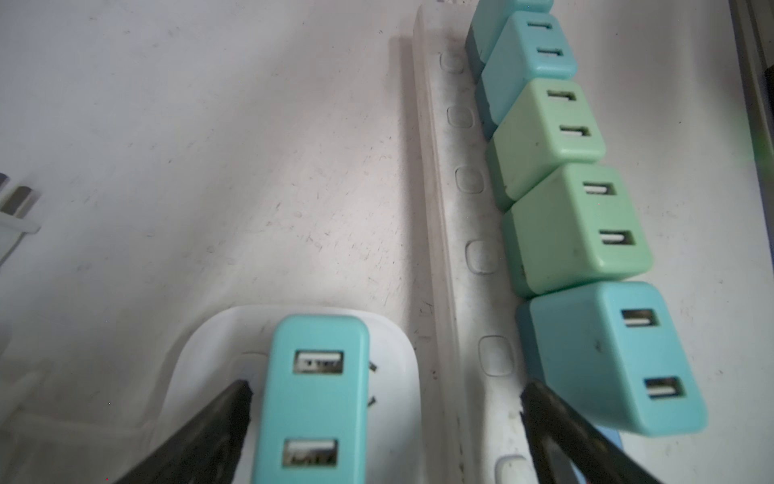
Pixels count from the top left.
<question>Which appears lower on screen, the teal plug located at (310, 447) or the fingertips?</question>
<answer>the teal plug located at (310, 447)</answer>
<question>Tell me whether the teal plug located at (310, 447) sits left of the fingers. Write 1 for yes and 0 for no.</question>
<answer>1</answer>
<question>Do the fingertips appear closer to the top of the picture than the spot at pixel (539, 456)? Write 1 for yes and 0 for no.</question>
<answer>1</answer>
